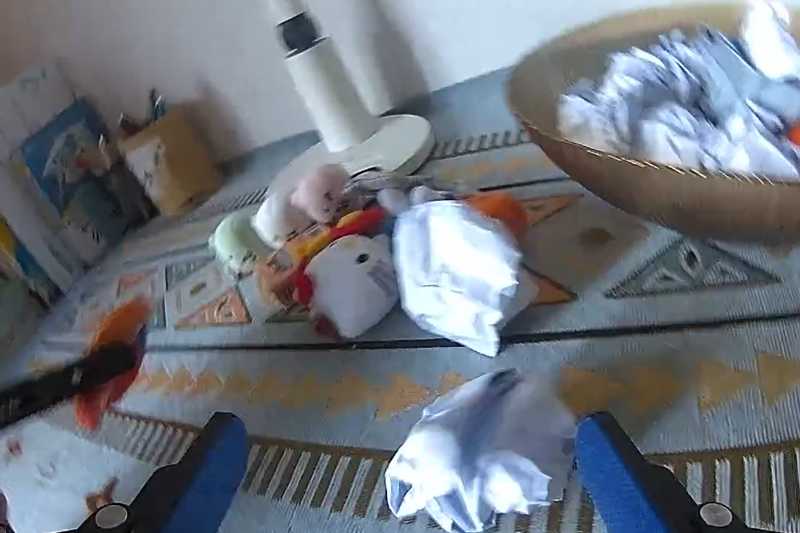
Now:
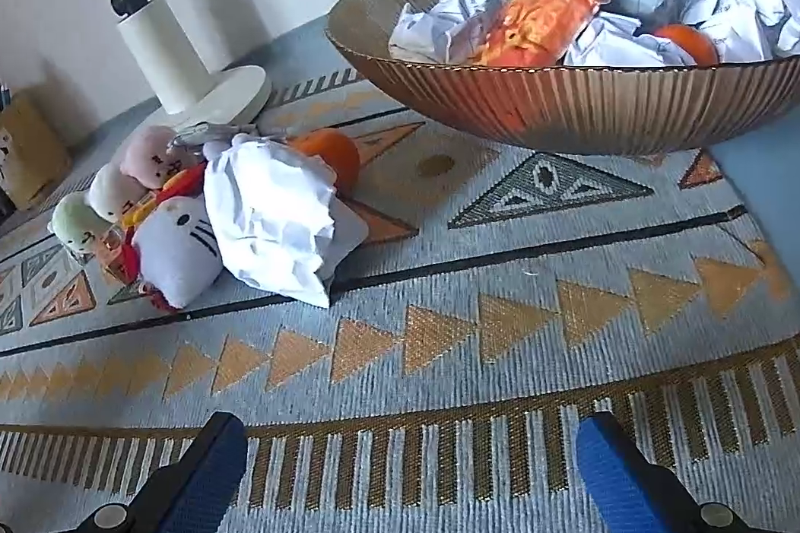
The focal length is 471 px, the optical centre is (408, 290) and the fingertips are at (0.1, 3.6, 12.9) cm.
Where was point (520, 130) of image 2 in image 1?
[673, 216]
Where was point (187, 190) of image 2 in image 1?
[365, 231]
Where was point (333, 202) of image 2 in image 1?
[518, 266]
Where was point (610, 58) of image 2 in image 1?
[755, 159]
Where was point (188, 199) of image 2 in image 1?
[367, 240]
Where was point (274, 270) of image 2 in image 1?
[455, 318]
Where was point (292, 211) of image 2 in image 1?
[479, 269]
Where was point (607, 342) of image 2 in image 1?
[732, 413]
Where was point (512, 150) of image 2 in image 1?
[663, 232]
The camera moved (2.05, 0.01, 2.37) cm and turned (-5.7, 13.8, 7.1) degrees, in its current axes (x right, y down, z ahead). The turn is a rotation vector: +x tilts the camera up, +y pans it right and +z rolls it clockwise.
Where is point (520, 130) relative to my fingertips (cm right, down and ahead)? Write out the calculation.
Match in image 1: (673, 216)
Lens distortion: too large to triangulate
Depth ~ 14.8 cm
Right of the camera ~ 3.8 cm
Down from the camera ~ -5.4 cm
From the fingertips = (right, down, depth) - fingertips = (3.8, -5.4, 14.8) - (0.1, 3.6, 12.9) = (3.7, -9.0, 1.9) cm
Between the fingers? no
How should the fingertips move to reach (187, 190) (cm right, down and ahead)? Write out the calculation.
Match in image 1: (365, 231)
Lens distortion: too large to triangulate
Depth ~ 20.9 cm
Right of the camera ~ -10.8 cm
Down from the camera ~ -4.9 cm
From the fingertips = (right, down, depth) - fingertips = (-10.8, -4.9, 20.9) - (0.1, 3.6, 12.9) = (-10.9, -8.5, 8.0) cm
Between the fingers? no
